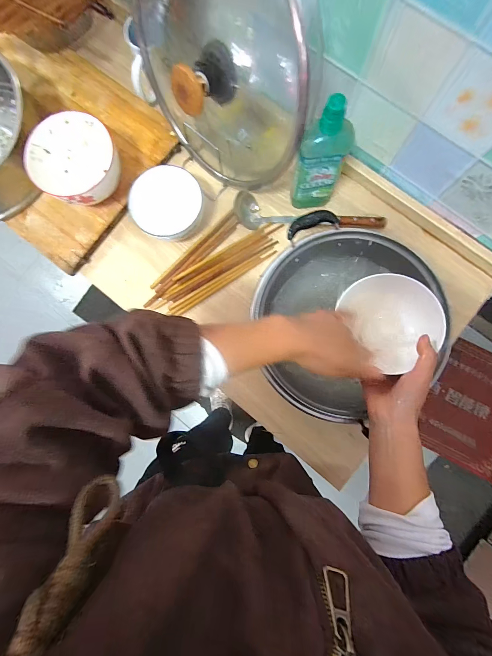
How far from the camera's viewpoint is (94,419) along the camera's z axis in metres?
0.156

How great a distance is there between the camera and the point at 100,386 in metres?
0.176

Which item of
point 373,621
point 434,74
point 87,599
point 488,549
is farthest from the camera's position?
point 488,549

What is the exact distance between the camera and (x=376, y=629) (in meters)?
0.138

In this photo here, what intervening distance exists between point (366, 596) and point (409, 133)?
539mm

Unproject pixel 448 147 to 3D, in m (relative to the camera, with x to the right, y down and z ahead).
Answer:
(0.284, -0.252, 0.392)

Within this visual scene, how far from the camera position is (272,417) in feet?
1.693

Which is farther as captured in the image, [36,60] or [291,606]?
[36,60]

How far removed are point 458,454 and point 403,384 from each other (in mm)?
1159

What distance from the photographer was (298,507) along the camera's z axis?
19.3cm

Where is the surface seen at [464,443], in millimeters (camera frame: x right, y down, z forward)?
(897, 474, 1150)

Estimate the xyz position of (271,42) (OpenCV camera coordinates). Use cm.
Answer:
(4.3, -48.6, 47.6)

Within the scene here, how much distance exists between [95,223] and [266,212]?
1.056 feet

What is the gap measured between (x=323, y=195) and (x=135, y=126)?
40.2cm

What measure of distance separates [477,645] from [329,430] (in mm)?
287

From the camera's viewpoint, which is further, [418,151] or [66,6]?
[66,6]

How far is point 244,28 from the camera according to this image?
462mm

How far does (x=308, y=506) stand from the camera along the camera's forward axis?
0.189 meters

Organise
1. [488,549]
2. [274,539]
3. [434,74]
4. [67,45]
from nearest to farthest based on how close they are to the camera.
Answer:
[274,539]
[434,74]
[67,45]
[488,549]

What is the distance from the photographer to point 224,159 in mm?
537

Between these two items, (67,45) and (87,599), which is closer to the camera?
(87,599)

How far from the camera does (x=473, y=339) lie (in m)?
1.234

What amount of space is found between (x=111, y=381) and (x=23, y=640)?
0.111m
